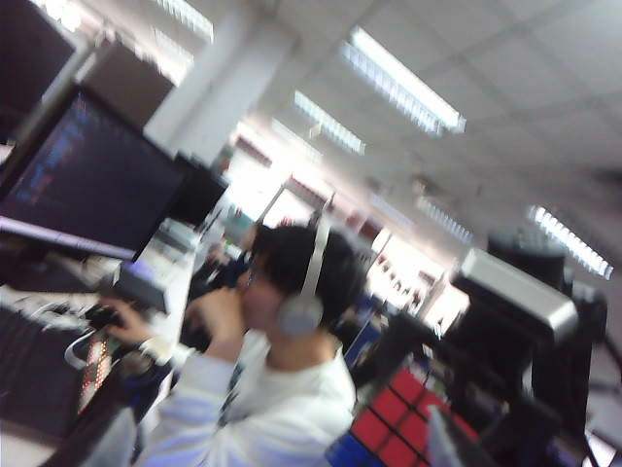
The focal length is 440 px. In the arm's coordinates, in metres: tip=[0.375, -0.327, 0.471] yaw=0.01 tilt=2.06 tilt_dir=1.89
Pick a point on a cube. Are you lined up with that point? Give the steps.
Cube: pixel (394, 428)
Going straight down, the gripper lands: below the picture
Gap right in the picture ≈ 0.081 m
Gap up in the picture ≈ 0.174 m
Picture right, in the arm's axes = (cos(yaw), sin(yaw)) = (cos(0.01), sin(0.01)) = (1.000, 0.010)
Picture up, in the arm's axes = (-sin(yaw), cos(yaw)) = (-0.010, 1.000)
Move = gap right * picture right + gap up * picture up = 0.081 * (1.000, 0.010) + 0.174 * (-0.010, 1.000) = (0.079, 0.175) m
Target = tip + move = (0.375, -0.327) + (0.079, 0.175) = (0.454, -0.152) m
Distance to move = sqrt(0.079^2 + 0.175^2) = 0.192 m
Lined up (within 0.02 m)? 0.192 >= 0.02, so no
